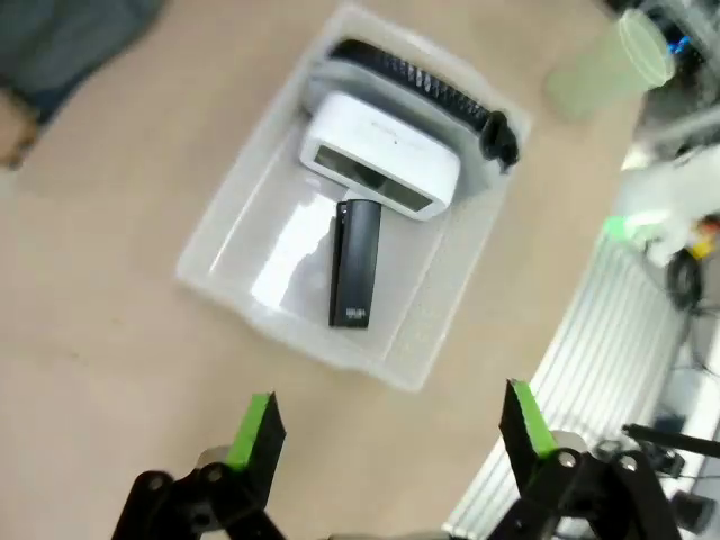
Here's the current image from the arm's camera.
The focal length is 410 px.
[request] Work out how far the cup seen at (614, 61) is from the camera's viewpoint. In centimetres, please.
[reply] Estimated at 32.0cm.
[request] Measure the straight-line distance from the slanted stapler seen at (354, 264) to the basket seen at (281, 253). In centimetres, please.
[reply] Roughly 7.1cm in a straight line.
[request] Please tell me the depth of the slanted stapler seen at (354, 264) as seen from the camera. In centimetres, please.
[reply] Depth: 35.3cm.
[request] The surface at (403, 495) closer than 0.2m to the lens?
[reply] no
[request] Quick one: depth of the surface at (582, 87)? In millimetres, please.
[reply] Its depth is about 390mm.
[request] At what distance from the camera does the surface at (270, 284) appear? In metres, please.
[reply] 0.367m.
